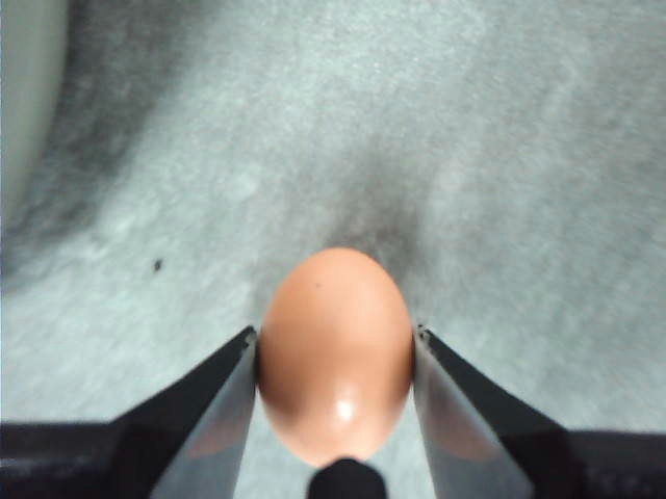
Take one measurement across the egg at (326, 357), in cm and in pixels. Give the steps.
Real span: about 3.9 cm
Edges: (258, 357), (412, 357)
Span in pixels = 412 - 258 = 154 px
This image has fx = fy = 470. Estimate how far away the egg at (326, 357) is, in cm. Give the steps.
Depth = focal length * real span / span in pixels = 470 * 3.9 / 154 = 11.9 cm
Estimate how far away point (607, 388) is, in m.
0.150
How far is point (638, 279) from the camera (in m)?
0.148
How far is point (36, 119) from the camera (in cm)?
13.1
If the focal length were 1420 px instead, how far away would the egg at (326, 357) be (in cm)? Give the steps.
Depth = focal length * real span / span in pixels = 1420 * 3.9 / 154 = 36.0 cm
